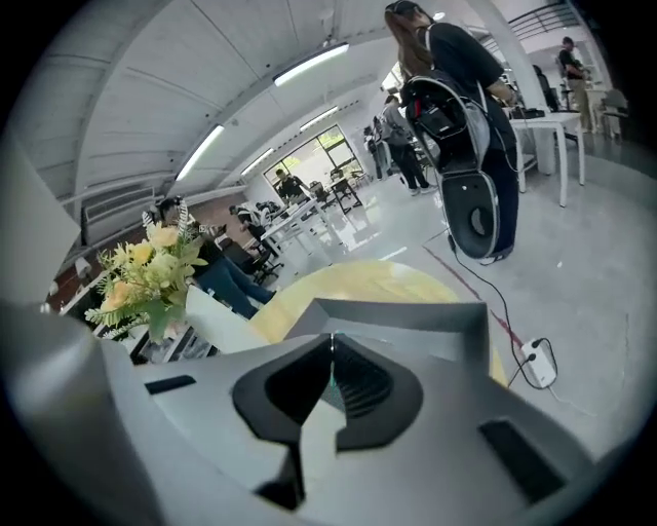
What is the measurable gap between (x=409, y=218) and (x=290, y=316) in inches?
77.41

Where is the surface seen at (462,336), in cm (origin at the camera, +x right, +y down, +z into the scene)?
(14.8, 8.8, 13.9)

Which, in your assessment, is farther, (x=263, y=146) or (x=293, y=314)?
(x=263, y=146)

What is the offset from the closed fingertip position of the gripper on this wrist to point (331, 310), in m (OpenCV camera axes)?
(0.001, 0.032, 0.149)

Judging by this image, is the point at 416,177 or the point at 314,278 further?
the point at 416,177

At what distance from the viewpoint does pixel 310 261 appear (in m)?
2.47

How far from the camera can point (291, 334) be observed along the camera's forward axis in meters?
0.21

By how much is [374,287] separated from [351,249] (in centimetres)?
177.3

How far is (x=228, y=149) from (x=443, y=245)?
4513 mm

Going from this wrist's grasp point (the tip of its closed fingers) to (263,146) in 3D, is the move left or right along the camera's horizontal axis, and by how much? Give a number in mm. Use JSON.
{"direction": "left", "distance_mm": 1958}

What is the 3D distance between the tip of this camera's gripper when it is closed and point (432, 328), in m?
0.14

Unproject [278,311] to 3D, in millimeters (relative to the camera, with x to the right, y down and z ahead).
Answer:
(-157, 144, 412)

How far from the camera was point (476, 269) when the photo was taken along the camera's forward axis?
2.810ft

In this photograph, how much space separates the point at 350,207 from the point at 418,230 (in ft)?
7.55

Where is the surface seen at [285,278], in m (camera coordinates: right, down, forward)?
(-0.799, 0.303, 2.486)

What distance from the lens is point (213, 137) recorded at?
1.60 meters

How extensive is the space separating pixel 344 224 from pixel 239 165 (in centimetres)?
364.1

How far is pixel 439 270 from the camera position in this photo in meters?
1.05

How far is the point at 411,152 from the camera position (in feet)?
5.76

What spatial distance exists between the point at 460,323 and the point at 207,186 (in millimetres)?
5641

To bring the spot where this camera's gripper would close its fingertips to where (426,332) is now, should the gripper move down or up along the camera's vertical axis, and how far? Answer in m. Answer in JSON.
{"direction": "down", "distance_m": 0.036}

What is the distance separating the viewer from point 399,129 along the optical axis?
1582 millimetres

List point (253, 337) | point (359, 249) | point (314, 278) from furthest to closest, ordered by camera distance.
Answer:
point (359, 249) → point (314, 278) → point (253, 337)

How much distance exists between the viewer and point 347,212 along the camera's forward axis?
3.50m

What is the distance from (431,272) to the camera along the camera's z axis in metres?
1.08

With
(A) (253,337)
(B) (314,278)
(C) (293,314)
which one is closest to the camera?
(A) (253,337)

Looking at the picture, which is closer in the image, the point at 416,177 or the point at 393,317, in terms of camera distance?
the point at 393,317
